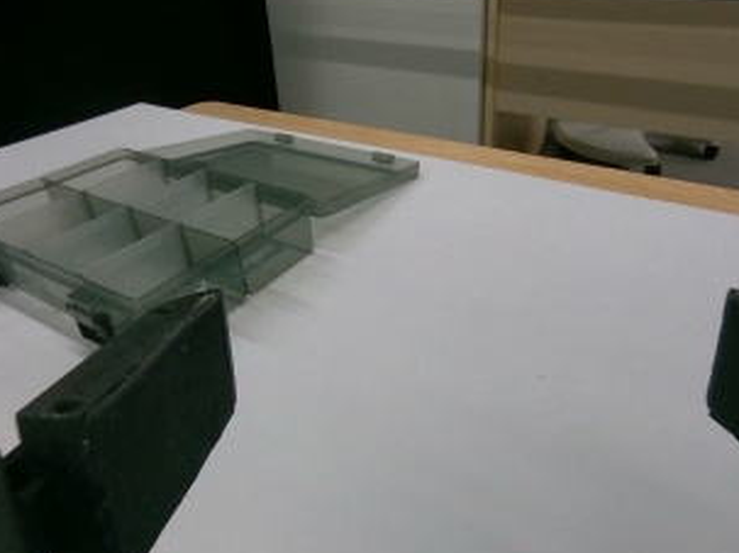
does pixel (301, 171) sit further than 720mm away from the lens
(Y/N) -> N
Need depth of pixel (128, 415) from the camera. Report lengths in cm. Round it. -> Approximately 7cm.
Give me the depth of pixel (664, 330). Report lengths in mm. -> Its depth is about 269mm.
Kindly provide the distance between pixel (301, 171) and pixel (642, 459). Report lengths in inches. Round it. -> It's about 14in.
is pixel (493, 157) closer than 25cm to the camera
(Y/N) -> N
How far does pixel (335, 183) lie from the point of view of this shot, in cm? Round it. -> It's 44cm away.
